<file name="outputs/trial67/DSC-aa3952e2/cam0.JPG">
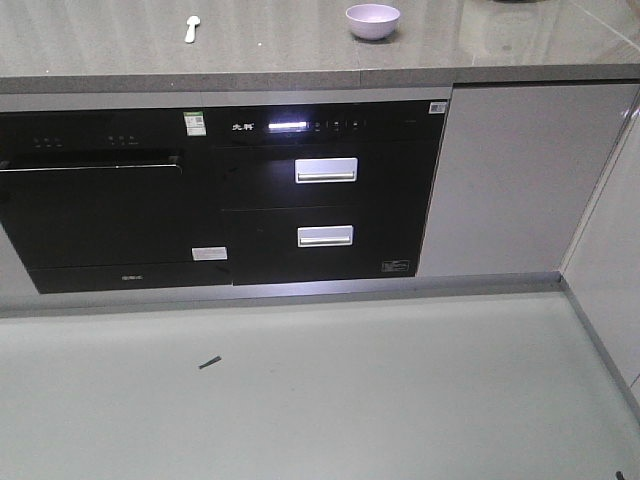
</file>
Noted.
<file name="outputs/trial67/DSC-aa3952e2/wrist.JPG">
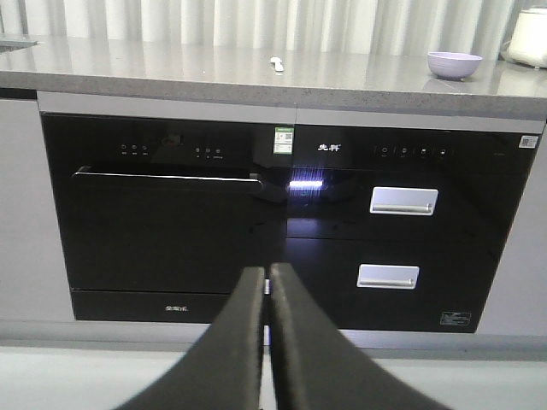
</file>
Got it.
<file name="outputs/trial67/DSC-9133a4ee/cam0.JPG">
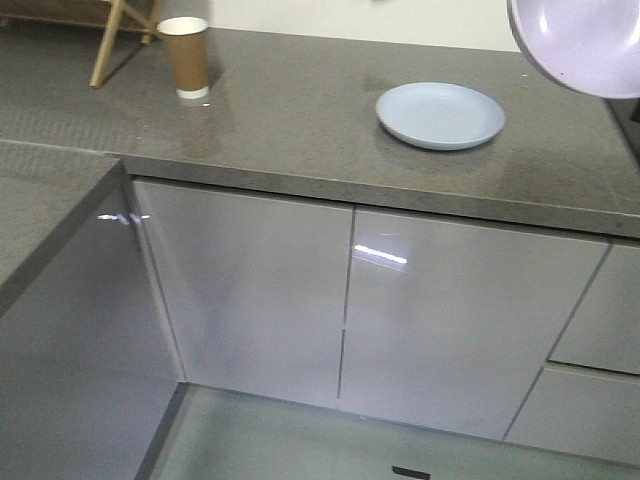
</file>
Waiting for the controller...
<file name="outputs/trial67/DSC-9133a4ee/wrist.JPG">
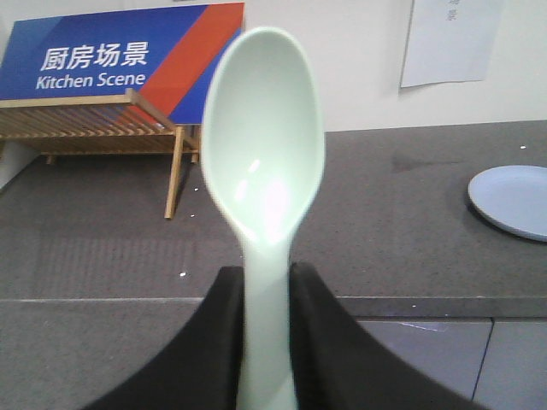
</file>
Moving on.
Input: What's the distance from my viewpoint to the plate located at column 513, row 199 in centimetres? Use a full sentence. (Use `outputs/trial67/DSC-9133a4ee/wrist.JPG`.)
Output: Seen from the camera, the plate located at column 513, row 199 lies at a depth of 80.3 centimetres.
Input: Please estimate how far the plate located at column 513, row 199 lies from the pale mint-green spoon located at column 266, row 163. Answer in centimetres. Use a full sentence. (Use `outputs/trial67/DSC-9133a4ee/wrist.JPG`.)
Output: The estimated distance from the pale mint-green spoon located at column 266, row 163 to the plate located at column 513, row 199 is 80.9 centimetres.
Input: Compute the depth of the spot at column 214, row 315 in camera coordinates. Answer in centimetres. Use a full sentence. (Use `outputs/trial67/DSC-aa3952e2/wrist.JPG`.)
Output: Relative to the camera, the spot at column 214, row 315 sits at a depth of 124.4 centimetres.
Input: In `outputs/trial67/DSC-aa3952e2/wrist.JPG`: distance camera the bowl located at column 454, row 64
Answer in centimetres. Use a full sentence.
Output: The z-distance from the camera to the bowl located at column 454, row 64 is 106.1 centimetres.
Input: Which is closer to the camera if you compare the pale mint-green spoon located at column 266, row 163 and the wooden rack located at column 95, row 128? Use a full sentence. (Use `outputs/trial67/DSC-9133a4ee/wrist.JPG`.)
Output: Checking the pale mint-green spoon located at column 266, row 163 against the wooden rack located at column 95, row 128, the one with less depth is the pale mint-green spoon.
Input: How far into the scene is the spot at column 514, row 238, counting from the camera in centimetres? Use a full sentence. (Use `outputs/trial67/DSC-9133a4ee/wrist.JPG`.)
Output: From the lens, the spot at column 514, row 238 is about 72.1 centimetres away.
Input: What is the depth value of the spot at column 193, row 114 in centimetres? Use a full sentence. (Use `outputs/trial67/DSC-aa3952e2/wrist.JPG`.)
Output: The camera is separated from the spot at column 193, row 114 by 94.4 centimetres.
